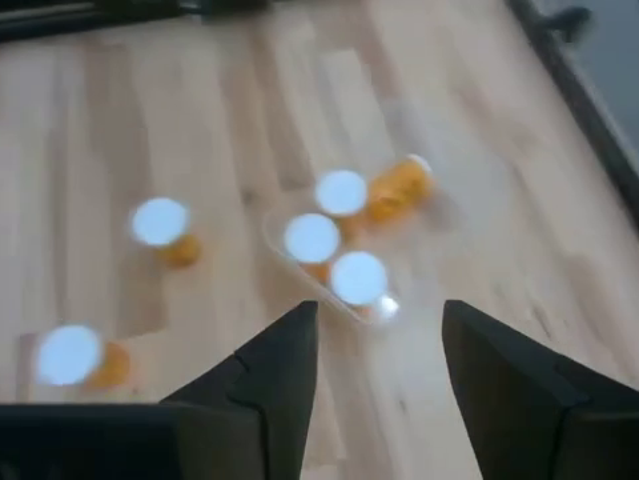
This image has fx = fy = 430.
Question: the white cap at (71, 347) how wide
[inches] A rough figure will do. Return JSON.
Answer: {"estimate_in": 2}

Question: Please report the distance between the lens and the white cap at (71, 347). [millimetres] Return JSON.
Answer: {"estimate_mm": 325}

